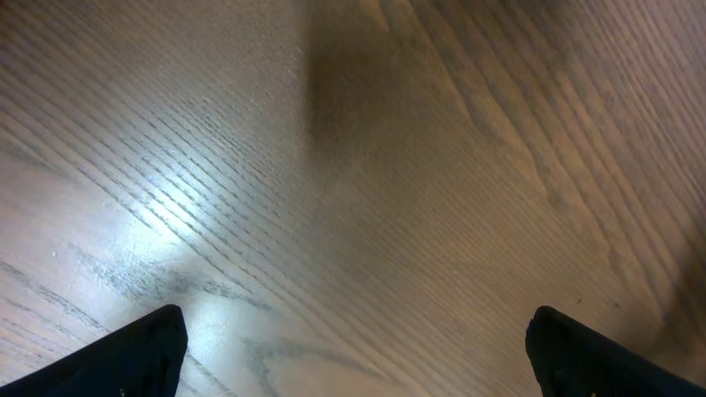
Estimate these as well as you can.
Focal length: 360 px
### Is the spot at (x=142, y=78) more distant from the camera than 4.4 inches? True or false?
true

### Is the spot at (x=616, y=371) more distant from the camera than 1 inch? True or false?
true

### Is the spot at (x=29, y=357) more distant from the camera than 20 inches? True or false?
false

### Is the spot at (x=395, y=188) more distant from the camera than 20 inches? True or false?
false

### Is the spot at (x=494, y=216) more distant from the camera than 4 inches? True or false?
true

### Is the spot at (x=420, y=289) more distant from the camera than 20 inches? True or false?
false

